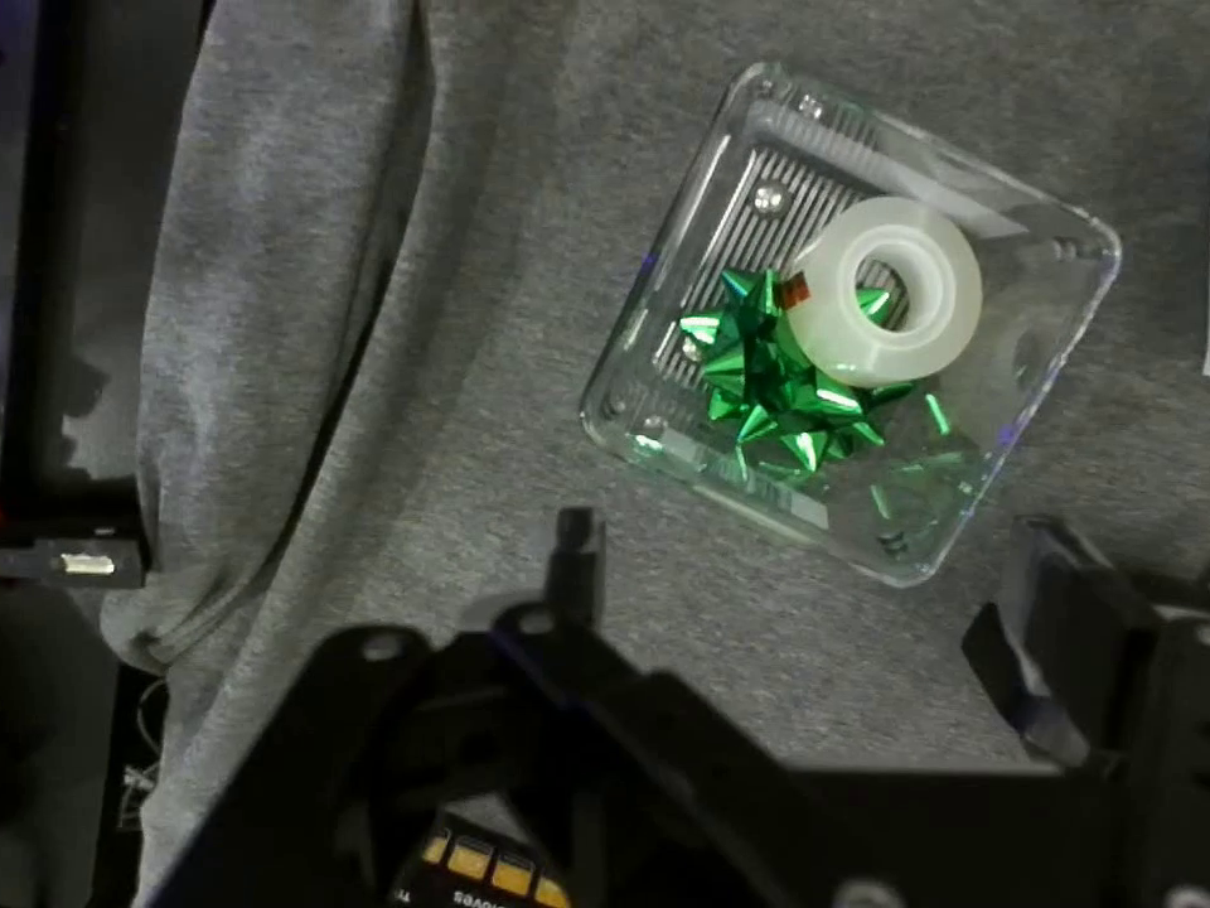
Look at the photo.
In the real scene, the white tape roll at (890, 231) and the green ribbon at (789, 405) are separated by 5.9 centimeters, point to point.
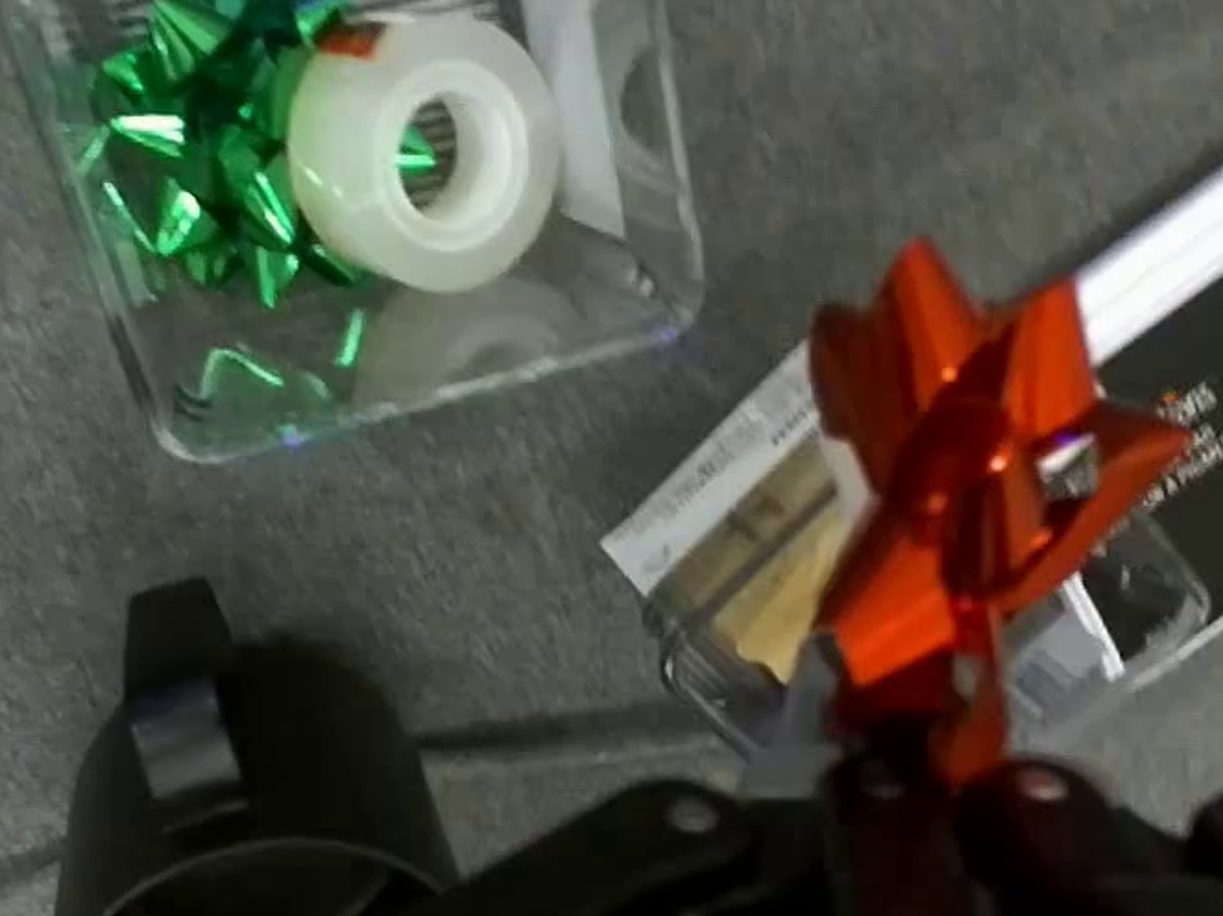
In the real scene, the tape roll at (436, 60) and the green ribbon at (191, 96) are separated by 4.9 centimeters, point to point.
